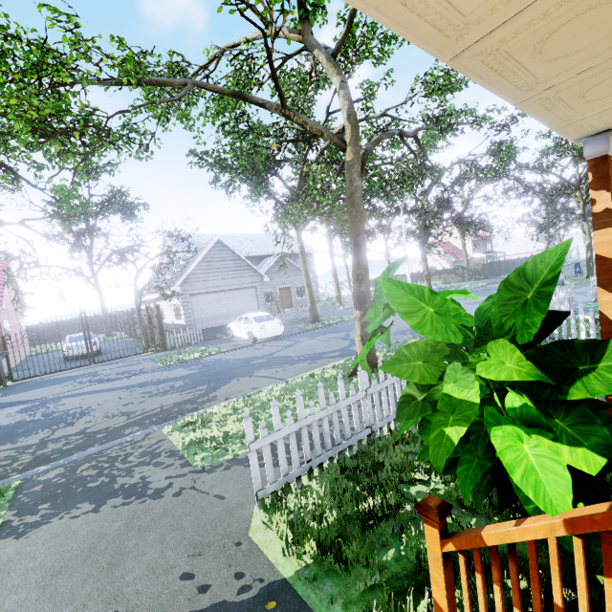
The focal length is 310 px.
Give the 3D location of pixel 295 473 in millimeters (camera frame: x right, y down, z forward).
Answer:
(-127, 2119, 3863)

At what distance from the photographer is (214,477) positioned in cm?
440

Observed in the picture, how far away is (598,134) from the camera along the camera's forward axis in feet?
10.4

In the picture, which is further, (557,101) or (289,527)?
(289,527)

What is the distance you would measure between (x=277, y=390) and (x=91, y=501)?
4.31 metres

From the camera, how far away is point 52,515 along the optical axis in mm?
4090

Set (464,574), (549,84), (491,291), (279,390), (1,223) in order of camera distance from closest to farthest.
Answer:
(464,574), (549,84), (279,390), (1,223), (491,291)

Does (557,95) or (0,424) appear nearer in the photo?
(557,95)

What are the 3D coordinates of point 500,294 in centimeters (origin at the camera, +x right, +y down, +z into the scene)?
(95, -6, 150)

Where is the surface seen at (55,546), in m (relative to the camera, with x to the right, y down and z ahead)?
(-2.86, 2.75, 3.49)

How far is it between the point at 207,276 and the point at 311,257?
17643mm

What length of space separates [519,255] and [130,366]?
70746 mm

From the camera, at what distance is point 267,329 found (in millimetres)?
16031

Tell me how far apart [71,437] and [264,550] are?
6.34m

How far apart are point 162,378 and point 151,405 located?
3.25m

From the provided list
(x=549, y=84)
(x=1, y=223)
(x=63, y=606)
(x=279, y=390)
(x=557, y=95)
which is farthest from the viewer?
(x=1, y=223)

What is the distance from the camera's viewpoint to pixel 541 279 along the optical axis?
4.63ft

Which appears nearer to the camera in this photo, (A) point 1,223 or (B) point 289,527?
(B) point 289,527

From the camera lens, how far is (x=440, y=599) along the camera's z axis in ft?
5.53

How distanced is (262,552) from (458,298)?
2440 cm

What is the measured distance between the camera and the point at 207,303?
68.3 feet

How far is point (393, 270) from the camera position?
2.64m

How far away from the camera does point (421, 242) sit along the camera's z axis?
1103 inches
